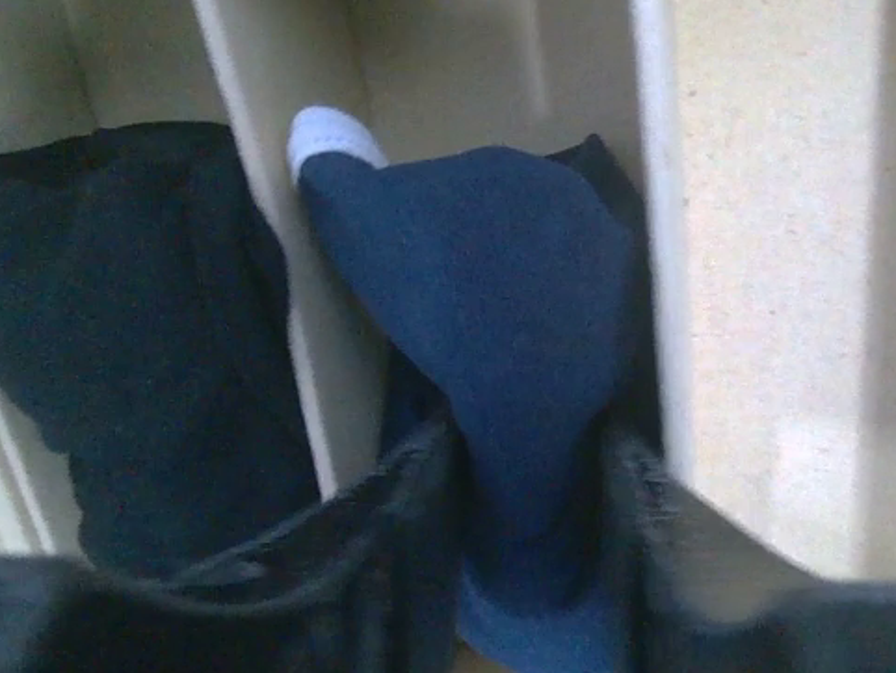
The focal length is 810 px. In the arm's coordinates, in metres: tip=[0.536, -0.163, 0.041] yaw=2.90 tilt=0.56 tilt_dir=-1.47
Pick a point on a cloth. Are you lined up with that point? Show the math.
Cloth: at (118, 244)
Going straight down, the gripper lands at: (533, 422)
Gap right in the image ≈ -0.053 m
Gap up in the image ≈ 0.039 m
Image right, in the arm's axes = (cos(yaw), sin(yaw)) = (cos(2.90), sin(2.90)) = (-0.971, 0.239)
Image up, in the arm's axes = (-sin(yaw), cos(yaw)) = (-0.239, -0.971)
Move = gap right × image right + gap up × image up = -0.053 × (-0.971, 0.239) + 0.039 × (-0.239, -0.971) = (0.042, -0.051) m
New position = tip + move = (0.536, -0.163) + (0.042, -0.051) = (0.578, -0.214) m
Length of the move = √(0.042² + (-0.051)²) = 0.066 m
Lined up (within 0.02 m)? 0.066 ≥ 0.02, so no
